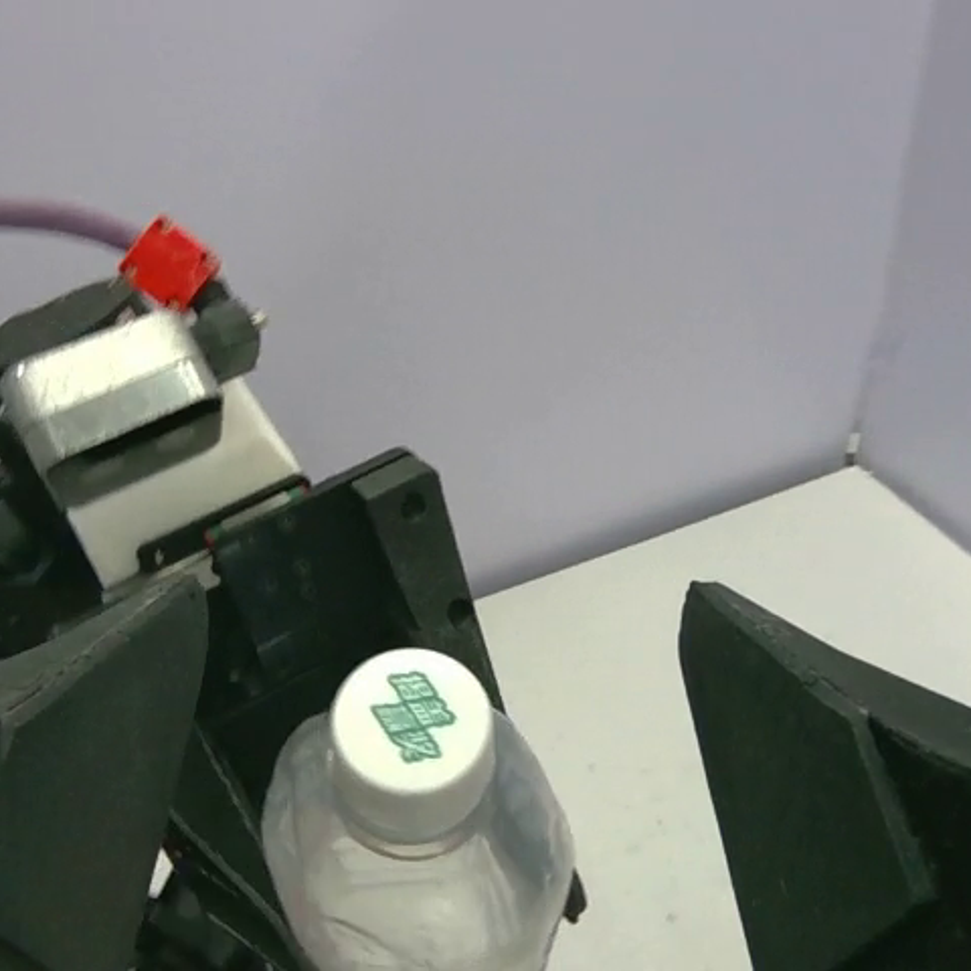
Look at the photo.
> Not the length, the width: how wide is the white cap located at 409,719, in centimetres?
3 cm
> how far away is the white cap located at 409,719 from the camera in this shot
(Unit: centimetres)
16 cm
